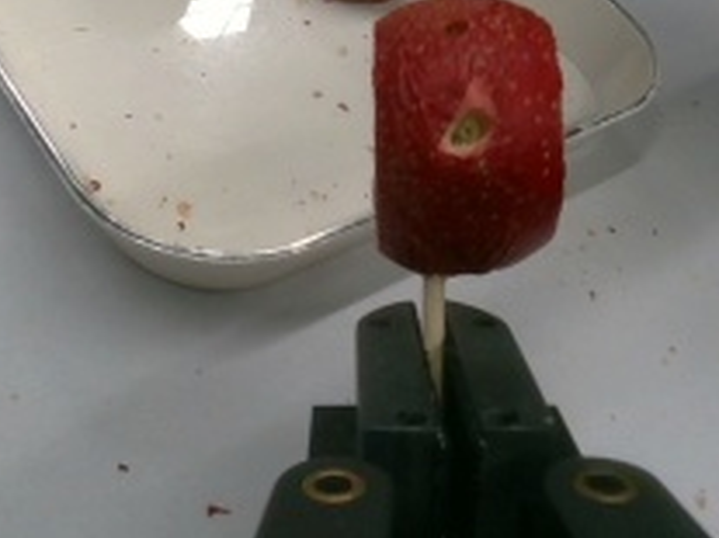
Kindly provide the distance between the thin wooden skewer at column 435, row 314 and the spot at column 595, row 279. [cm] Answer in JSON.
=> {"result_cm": 9.0}
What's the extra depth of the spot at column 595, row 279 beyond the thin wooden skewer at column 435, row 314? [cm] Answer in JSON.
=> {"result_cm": 7.9}
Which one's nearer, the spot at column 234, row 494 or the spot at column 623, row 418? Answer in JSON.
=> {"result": "spot at column 234, row 494"}
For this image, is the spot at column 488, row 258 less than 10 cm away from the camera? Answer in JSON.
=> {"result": true}
